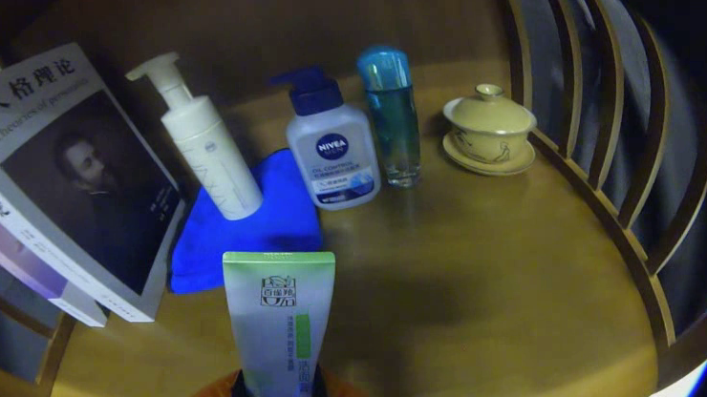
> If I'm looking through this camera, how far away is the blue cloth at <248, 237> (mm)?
Roughly 234mm from the viewpoint.
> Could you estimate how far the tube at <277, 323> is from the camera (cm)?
The depth is 10.4cm.
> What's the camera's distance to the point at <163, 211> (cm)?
26.2cm.
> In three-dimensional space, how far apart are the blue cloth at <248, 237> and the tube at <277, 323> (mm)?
Straight line: 143mm.
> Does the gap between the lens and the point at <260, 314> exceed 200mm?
No.
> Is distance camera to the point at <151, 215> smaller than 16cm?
No.
